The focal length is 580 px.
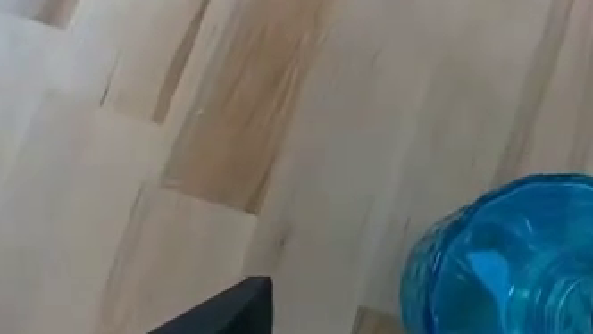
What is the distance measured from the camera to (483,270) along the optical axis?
0.374 ft

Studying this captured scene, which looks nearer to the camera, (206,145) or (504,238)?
(504,238)

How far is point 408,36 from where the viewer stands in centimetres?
21.9

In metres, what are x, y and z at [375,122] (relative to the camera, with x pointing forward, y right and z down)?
(0.214, 0.030, -0.016)

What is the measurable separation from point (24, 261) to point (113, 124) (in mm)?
58

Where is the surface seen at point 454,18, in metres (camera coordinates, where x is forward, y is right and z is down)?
(0.218, 0.061, -0.057)

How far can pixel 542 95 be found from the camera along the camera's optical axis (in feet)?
0.685

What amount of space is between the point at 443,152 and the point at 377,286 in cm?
5.5

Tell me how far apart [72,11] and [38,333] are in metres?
0.118

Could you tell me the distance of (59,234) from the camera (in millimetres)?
220

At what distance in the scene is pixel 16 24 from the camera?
0.236 meters

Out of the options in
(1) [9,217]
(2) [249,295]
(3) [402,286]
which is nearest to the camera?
(2) [249,295]

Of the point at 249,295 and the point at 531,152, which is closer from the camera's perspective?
the point at 249,295

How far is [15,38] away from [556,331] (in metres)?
0.216

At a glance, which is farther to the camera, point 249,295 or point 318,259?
point 318,259

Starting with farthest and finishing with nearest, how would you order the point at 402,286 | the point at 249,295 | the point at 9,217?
1. the point at 9,217
2. the point at 402,286
3. the point at 249,295

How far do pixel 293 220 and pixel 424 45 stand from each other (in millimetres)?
82

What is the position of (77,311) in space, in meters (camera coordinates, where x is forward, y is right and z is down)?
(0.215, -0.076, 0.051)

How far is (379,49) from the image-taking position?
219 millimetres

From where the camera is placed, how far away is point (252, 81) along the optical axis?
0.729 feet

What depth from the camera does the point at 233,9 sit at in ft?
0.748

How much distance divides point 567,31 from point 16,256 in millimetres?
219

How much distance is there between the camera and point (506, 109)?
0.209 metres
